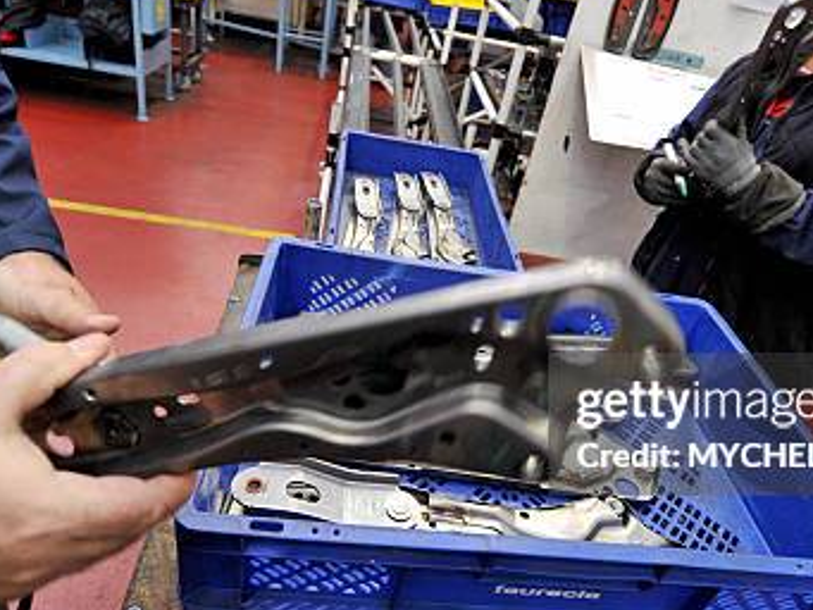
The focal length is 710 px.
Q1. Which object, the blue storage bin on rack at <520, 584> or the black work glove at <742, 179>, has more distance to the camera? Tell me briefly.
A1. The black work glove.

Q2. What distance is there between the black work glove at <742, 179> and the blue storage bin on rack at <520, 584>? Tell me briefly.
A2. Roughly 62.1cm in a straight line.

